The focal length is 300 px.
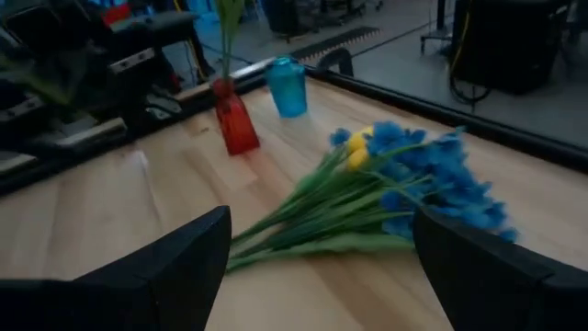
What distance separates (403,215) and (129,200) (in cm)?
37.4

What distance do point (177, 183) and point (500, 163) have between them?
1.368 ft

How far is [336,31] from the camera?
13.387ft

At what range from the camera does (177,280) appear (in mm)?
68

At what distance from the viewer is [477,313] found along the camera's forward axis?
7.4 cm

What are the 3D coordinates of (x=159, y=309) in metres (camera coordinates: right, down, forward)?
(-0.028, 0.029, 0.061)

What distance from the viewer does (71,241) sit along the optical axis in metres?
0.378

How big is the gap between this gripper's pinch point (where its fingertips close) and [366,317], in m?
0.163

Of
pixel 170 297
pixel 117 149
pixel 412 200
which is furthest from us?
pixel 117 149

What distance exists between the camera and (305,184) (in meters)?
0.350

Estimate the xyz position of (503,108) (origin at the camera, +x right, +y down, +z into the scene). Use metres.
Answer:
(1.280, -0.357, 1.829)

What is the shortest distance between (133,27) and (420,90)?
89.22 inches

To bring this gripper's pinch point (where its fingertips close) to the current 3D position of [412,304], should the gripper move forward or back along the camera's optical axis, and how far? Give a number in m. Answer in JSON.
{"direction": "forward", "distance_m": 0.122}

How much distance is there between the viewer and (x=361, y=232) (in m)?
0.262

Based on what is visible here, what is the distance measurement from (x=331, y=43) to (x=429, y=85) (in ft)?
5.758

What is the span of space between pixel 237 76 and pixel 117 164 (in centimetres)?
33.5

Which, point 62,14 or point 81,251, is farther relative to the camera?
point 81,251

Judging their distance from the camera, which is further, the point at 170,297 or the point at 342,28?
the point at 342,28

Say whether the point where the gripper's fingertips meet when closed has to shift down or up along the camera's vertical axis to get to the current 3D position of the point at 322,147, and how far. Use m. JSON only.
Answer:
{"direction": "up", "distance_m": 0.046}

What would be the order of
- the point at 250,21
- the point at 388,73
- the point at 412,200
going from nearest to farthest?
the point at 412,200 < the point at 388,73 < the point at 250,21

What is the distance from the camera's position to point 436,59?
104.02 inches

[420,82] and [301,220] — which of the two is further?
[420,82]

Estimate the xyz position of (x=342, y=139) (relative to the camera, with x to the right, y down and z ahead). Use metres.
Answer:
(0.062, -0.038, 0.411)

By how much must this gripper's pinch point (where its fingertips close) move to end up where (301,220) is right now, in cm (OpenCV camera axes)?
(-0.6, 3.2, 17.6)

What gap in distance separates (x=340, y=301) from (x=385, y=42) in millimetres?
3532

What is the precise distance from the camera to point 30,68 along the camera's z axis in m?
0.292

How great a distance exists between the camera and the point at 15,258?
0.372m
